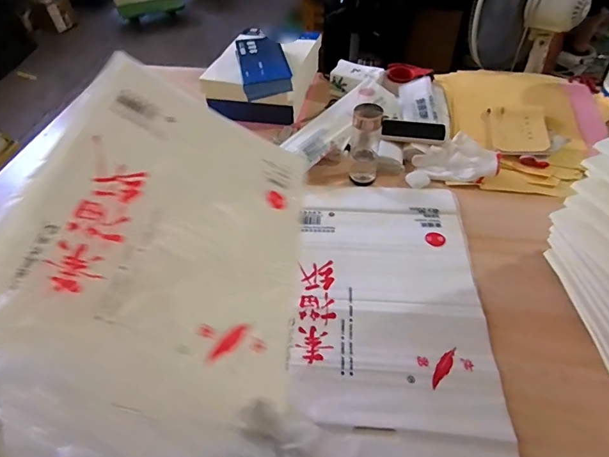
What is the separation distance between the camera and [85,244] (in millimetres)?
488

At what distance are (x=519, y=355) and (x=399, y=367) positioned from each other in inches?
8.24

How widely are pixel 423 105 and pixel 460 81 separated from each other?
0.757 feet

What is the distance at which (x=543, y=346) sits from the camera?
0.690 m

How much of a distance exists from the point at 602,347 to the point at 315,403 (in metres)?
0.484

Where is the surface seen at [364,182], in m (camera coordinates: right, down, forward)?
(0.146, -0.111, 0.980)

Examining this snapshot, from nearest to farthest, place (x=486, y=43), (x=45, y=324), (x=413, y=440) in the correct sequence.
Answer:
(x=45, y=324) < (x=413, y=440) < (x=486, y=43)

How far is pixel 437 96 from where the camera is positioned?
1.170 meters

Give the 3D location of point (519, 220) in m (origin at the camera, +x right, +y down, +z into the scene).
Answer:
(0.476, -0.018, 0.903)

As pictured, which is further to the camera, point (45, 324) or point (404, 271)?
point (404, 271)

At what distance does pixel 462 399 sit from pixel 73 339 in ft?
1.800

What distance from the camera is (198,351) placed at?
502 mm

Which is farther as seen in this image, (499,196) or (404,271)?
(499,196)

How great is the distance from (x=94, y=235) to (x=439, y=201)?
27.99 inches

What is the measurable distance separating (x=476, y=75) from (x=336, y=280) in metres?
0.887

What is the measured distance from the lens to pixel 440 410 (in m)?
0.618

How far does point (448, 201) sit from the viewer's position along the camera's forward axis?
0.918 meters

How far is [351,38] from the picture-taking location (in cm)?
222.9

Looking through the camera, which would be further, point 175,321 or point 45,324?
point 175,321

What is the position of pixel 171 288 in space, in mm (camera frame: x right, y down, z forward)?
(-175, 78, 524)

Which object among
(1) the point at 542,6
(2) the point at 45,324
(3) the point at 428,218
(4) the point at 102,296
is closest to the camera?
(2) the point at 45,324

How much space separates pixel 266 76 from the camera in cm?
103.5

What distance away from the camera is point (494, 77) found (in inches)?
49.61
